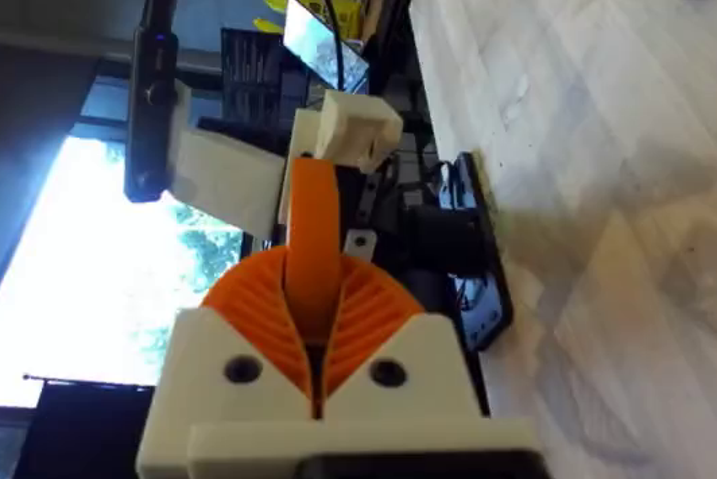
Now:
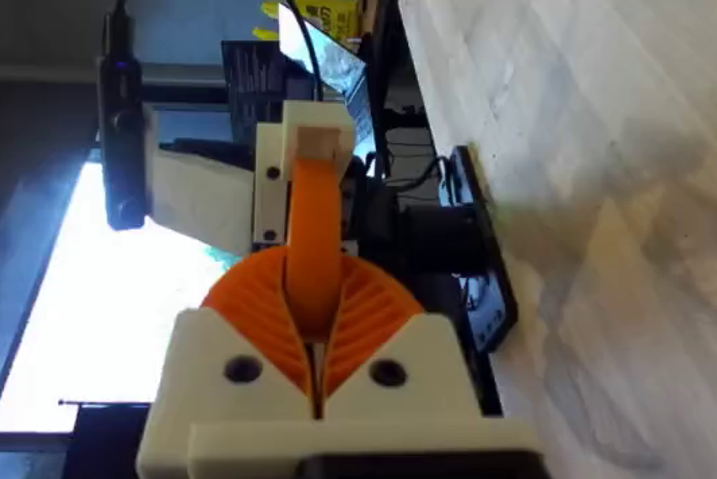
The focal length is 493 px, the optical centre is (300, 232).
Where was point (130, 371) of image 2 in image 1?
[97, 351]
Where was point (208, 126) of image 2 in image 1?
[196, 111]
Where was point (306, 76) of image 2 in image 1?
[304, 72]
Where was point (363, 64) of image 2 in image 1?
[366, 65]
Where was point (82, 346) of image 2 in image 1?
[50, 322]
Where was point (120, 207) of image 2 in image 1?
[141, 178]
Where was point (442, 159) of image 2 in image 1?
[446, 164]
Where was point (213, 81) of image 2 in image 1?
[207, 67]
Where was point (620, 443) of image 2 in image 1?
[609, 439]
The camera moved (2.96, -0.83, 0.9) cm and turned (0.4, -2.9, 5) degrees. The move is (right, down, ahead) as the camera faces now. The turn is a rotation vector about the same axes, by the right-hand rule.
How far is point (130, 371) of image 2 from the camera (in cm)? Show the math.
Match in image 1: (97, 351)
Lens distortion: small
With the camera's turn undone = (97, 351) rotated by (-0.4, 2.9, -5) degrees = (136, 368)
Disparity in x = 136 - 130 = 6 px, too small to triangulate
Estimated depth ≈ 237.3 cm
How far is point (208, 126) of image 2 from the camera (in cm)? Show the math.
Match in image 1: (196, 111)
Lens distortion: small
With the camera's turn undone = (196, 111) rotated by (-0.4, 2.9, -5) degrees = (212, 124)
Disparity in x = 212 - 208 = 4 px, too small to triangulate
Estimated depth ≈ 358.4 cm
